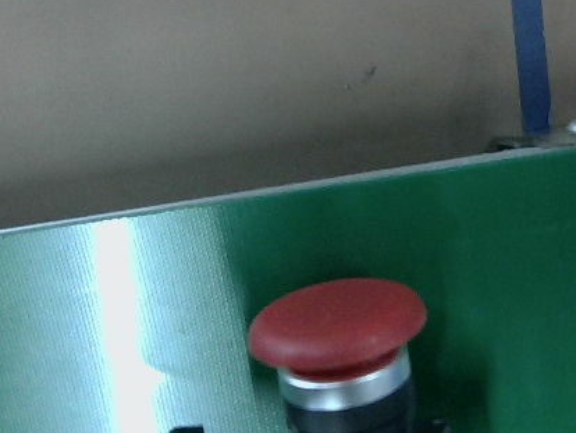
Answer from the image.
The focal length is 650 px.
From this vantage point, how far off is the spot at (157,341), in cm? Close to 17.1 cm.
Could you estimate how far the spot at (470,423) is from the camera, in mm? It's about 163 mm away.
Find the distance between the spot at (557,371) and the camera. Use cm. Its depth is about 15.8 cm.
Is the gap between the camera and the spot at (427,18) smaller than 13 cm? nope
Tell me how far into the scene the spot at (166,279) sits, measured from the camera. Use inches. 6.6 in from the camera.
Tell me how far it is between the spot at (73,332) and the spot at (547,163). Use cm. Roughly 12.7 cm.
